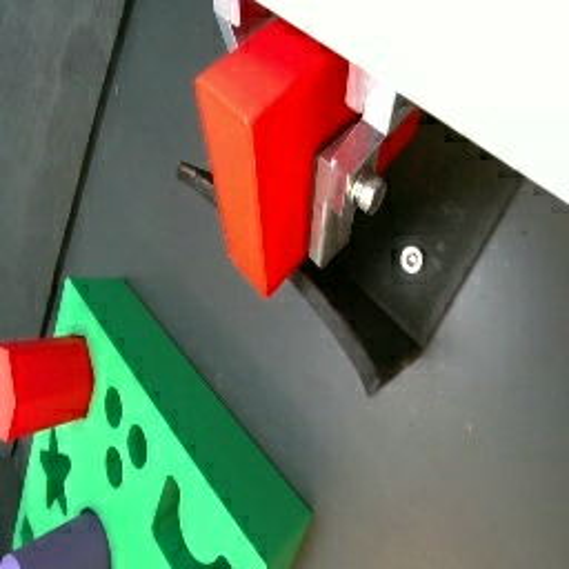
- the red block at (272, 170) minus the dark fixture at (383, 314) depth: -6.8 cm
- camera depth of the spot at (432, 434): 17.5 cm
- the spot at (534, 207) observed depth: 15.2 cm
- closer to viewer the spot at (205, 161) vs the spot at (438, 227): the spot at (438, 227)
